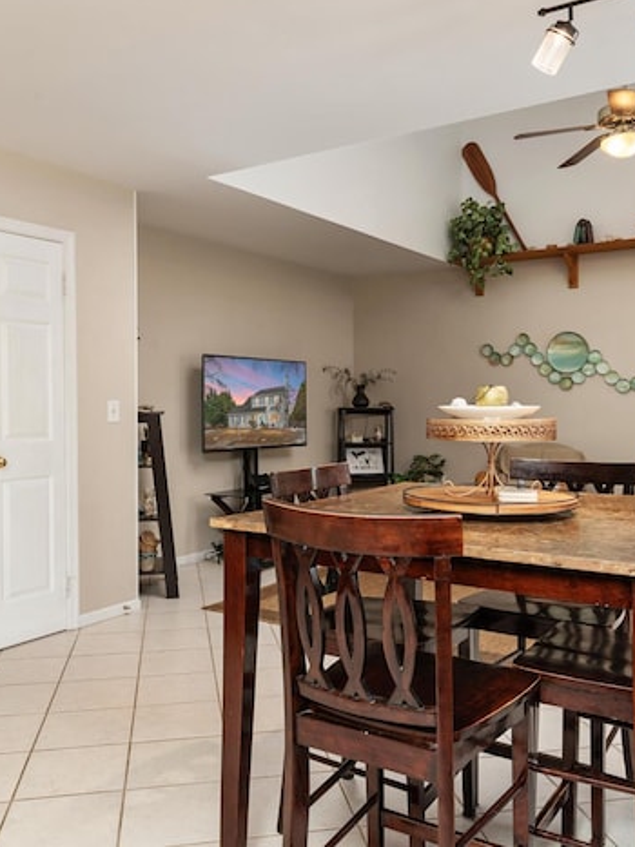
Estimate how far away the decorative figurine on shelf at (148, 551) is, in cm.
472.3
